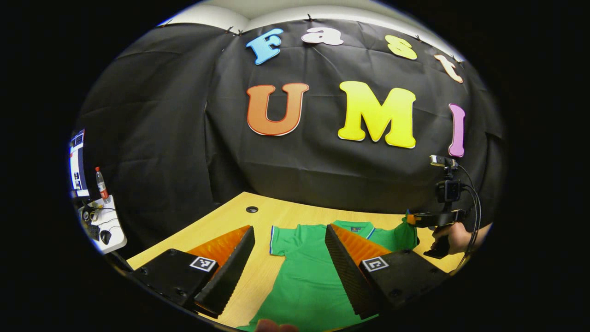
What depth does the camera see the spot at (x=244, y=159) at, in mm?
Approximately 700 millimetres
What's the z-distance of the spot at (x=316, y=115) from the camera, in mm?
Approximately 568 millimetres
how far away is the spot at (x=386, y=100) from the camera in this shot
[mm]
Approximately 451 millimetres
